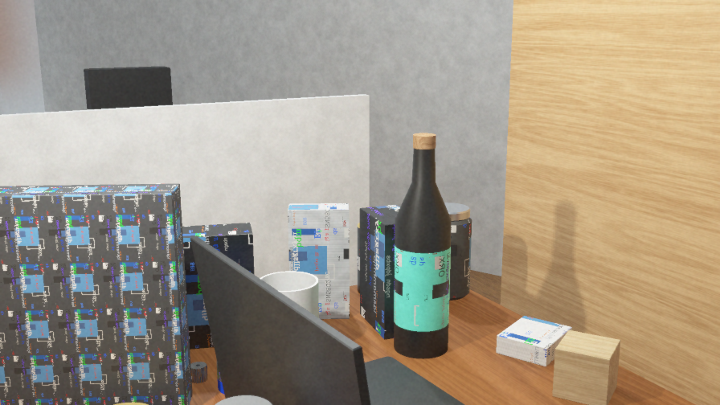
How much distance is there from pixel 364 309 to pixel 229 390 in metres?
0.337

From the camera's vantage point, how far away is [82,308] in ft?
2.780

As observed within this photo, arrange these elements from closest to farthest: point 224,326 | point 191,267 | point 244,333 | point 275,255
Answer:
point 244,333 → point 224,326 → point 191,267 → point 275,255

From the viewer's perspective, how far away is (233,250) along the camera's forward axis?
104.4 centimetres

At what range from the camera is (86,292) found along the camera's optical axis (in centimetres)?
84.3

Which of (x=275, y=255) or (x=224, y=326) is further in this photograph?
(x=275, y=255)

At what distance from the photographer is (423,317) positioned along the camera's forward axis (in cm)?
101.9

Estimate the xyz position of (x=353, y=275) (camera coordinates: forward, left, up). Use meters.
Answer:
(1.627, 0.013, -0.156)

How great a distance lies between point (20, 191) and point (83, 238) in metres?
0.087

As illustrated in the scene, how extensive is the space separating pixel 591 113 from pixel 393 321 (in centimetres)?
47.6

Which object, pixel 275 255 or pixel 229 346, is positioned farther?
pixel 275 255

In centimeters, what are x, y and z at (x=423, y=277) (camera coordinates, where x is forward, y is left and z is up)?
(100.5, -8.4, -9.9)

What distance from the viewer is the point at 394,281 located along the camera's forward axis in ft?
3.538

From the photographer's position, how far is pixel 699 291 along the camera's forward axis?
1089 millimetres

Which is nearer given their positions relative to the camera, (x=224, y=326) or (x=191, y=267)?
(x=224, y=326)

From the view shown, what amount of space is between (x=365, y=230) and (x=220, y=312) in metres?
0.364

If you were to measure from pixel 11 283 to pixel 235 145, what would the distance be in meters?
0.652

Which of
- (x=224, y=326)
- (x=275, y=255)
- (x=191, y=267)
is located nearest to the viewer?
(x=224, y=326)

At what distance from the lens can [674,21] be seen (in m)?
1.073

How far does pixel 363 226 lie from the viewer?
3.733ft

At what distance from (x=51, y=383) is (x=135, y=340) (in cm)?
11.1

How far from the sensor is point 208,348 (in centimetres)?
106.9

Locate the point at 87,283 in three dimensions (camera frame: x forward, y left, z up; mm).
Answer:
(841, 301, -89)
